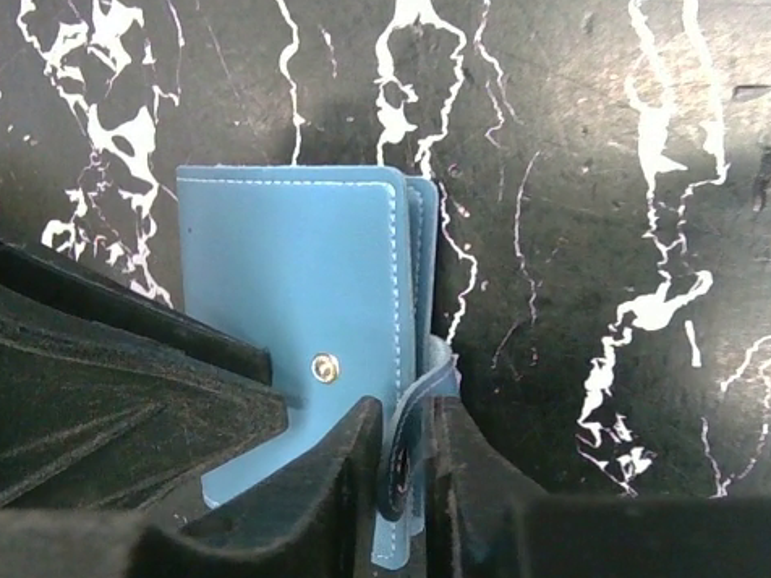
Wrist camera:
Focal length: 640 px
- Euclidean distance, fingertips → the blue card holder at pixel column 311, row 259 (millimetres)?
- The gap is 44 millimetres.
